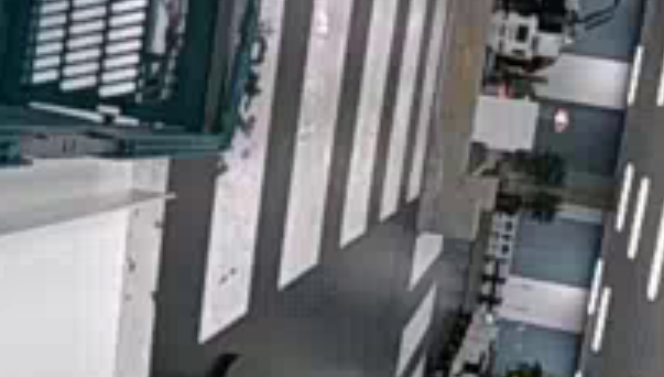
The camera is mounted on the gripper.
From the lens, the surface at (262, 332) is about three hundred thirty-one centimetres away.
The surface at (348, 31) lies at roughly three hundred seventy-one centimetres from the camera.
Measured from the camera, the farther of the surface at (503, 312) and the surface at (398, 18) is the surface at (503, 312).
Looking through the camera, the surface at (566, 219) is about one thousand four hundred sixty-six centimetres away.
